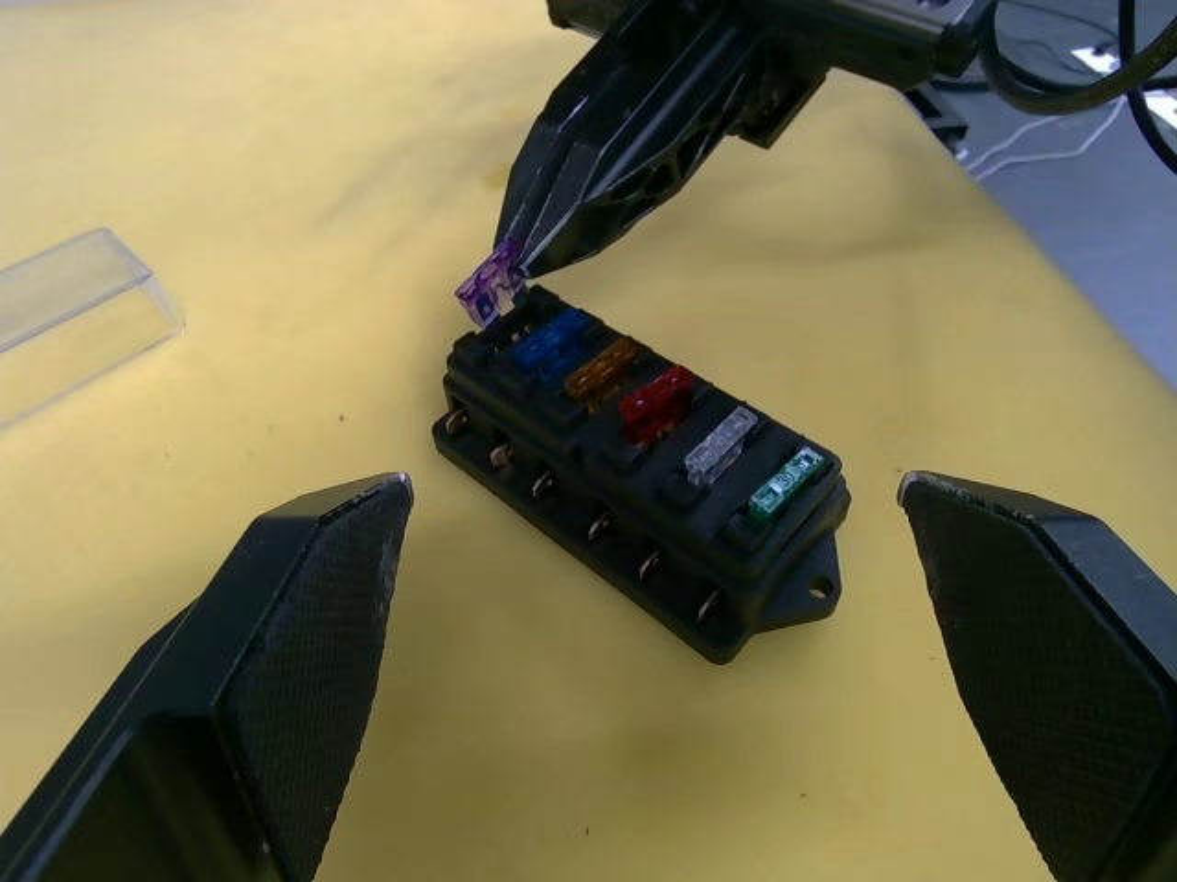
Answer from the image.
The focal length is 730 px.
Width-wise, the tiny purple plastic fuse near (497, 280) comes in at 10 mm.
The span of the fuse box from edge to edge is 51 mm.
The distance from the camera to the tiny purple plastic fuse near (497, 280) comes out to 173 mm.
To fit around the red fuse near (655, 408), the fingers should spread 11 mm.
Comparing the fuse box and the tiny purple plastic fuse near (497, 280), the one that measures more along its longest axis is the fuse box.
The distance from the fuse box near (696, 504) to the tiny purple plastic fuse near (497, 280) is 72 mm.
